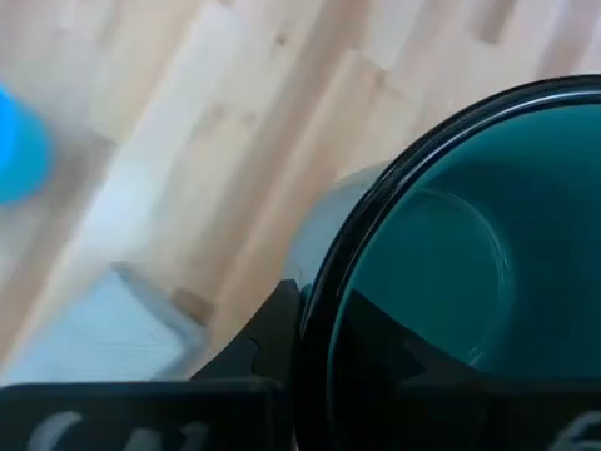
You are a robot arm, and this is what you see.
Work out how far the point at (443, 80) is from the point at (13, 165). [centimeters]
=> 37.3 cm
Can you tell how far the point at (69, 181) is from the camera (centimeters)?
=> 31.4 cm
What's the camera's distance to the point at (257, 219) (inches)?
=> 14.0 in
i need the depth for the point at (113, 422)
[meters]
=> 0.035 m
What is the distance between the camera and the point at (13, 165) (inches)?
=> 9.4 in
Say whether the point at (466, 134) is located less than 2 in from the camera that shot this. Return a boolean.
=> false
